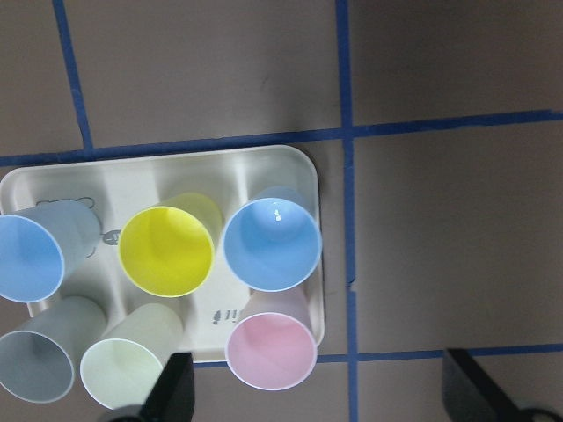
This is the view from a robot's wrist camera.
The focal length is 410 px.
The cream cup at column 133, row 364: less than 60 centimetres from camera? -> yes
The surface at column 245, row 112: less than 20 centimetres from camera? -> no
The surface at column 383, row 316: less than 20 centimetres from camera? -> no
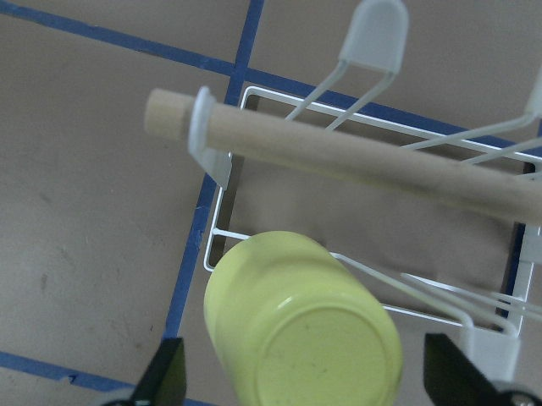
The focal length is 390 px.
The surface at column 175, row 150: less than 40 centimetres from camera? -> yes
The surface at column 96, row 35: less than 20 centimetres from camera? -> no
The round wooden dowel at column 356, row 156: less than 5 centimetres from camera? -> no
